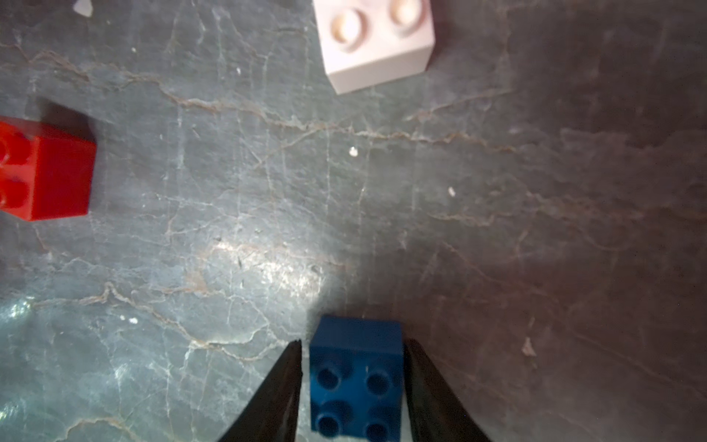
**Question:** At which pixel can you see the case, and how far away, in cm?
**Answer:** This photo doesn't show any case.

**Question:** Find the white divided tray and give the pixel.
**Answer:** I don't see a white divided tray.

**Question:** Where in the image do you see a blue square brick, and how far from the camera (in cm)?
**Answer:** [356, 379], 8.3cm

